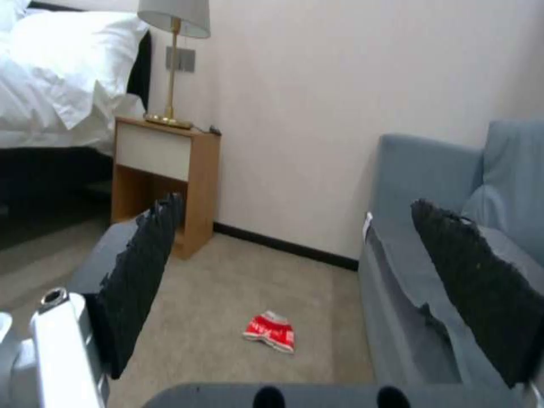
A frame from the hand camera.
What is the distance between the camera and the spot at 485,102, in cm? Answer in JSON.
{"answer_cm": 132.2}
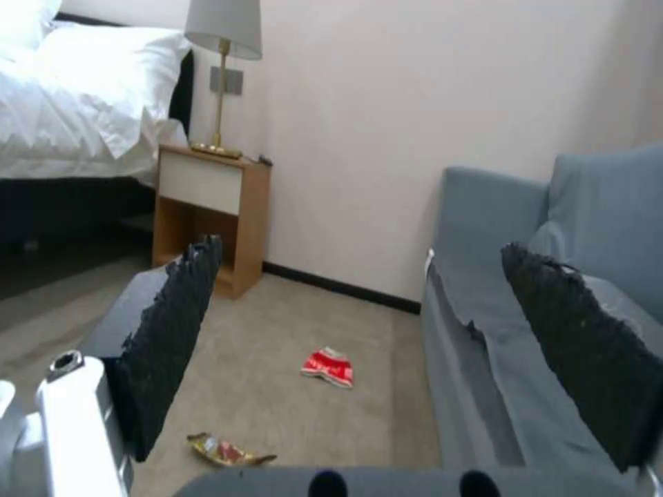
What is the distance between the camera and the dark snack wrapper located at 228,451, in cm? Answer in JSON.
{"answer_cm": 75.0}
